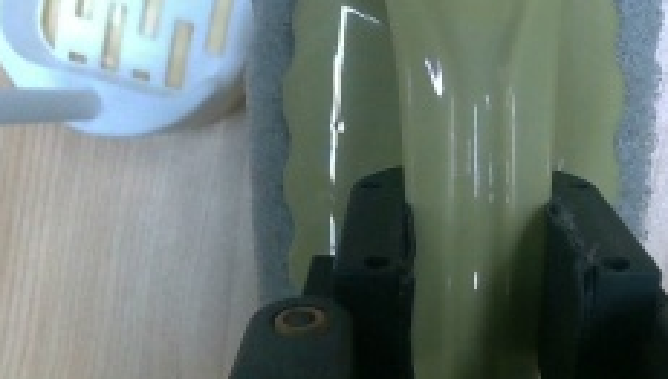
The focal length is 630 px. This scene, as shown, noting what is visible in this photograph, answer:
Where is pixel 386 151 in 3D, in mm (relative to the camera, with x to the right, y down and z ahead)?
(10, -7, 112)

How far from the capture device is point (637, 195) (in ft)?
0.440

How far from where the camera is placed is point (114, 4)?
0.172m

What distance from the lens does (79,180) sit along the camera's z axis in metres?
0.197

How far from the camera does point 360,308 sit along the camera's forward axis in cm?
7.7

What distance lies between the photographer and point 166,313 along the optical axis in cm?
19.9

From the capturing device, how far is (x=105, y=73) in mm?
170

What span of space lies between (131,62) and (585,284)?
13.6 centimetres

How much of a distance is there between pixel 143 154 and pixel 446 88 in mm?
123

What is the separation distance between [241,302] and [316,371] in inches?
5.17

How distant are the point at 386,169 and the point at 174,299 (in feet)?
0.363

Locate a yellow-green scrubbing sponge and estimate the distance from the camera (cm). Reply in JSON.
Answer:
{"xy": [464, 117], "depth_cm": 9.0}

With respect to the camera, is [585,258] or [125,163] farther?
[125,163]

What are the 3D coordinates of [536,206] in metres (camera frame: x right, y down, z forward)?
(0.030, 0.003, 0.091)

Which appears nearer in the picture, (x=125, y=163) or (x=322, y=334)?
(x=322, y=334)

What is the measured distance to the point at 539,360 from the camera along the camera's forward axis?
90mm

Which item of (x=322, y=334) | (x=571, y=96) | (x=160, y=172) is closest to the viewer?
(x=322, y=334)

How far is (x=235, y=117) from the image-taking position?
0.183m
